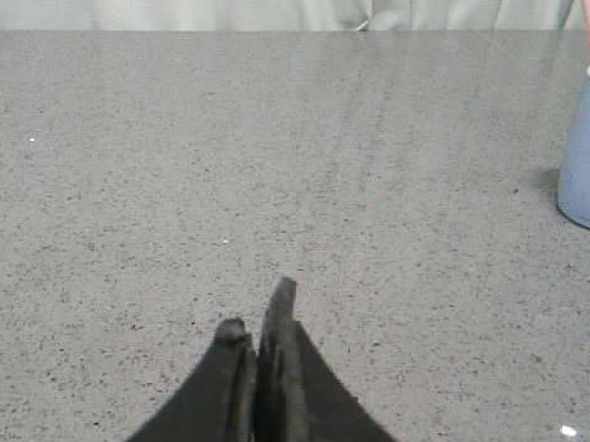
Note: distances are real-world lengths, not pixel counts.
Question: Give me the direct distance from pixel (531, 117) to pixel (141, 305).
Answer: 44.6 cm

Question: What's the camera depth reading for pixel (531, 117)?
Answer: 63.0 cm

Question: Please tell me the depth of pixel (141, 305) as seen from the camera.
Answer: 36.6 cm

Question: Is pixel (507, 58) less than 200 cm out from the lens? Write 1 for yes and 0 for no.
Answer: 1

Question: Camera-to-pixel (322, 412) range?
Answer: 8.4 cm

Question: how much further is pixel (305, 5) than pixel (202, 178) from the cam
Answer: 30.3 cm

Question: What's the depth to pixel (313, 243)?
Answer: 42.9 cm

